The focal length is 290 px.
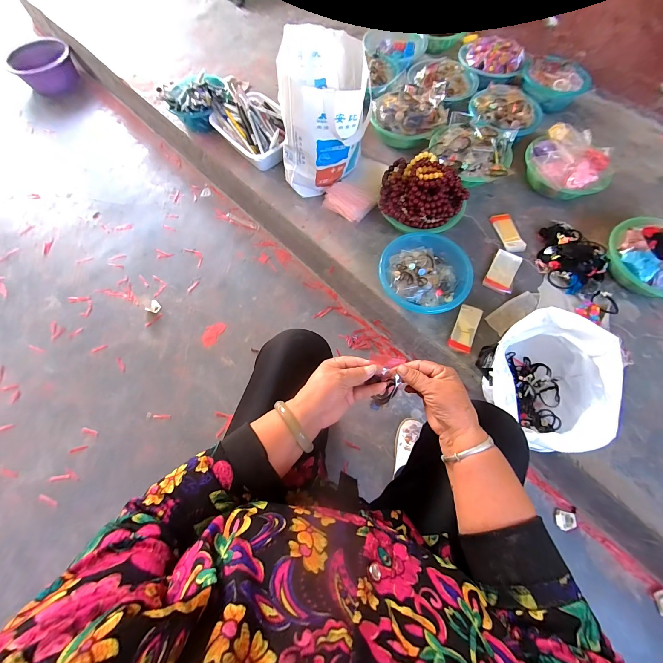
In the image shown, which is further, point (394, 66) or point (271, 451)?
point (394, 66)

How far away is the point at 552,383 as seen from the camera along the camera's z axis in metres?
0.680

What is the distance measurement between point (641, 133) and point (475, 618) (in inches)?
62.90

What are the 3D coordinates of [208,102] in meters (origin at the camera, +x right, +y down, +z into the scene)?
(-0.406, -0.753, 0.951)

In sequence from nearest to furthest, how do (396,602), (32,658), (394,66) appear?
(32,658) → (396,602) → (394,66)

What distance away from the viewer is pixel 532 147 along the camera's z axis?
2.905 ft

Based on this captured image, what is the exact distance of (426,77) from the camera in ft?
3.305

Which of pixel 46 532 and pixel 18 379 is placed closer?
pixel 46 532

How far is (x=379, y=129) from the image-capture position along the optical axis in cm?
93.6

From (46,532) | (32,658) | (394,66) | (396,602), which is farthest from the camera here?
(394,66)

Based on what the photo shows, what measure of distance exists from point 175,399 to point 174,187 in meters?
0.872

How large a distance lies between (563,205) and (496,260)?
32.0cm

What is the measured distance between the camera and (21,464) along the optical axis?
2.656 feet

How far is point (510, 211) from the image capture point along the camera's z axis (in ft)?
2.877

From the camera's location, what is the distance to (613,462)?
617 millimetres

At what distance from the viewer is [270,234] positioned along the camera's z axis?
1.088 metres

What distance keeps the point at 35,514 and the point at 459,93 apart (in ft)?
5.953

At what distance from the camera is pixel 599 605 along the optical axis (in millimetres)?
706

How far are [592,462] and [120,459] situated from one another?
3.808ft

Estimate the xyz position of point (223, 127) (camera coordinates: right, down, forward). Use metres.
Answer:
(-0.341, -0.647, 0.916)

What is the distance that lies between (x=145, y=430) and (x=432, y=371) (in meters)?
0.845

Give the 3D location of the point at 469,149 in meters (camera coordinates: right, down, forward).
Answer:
(0.402, -0.528, 0.841)
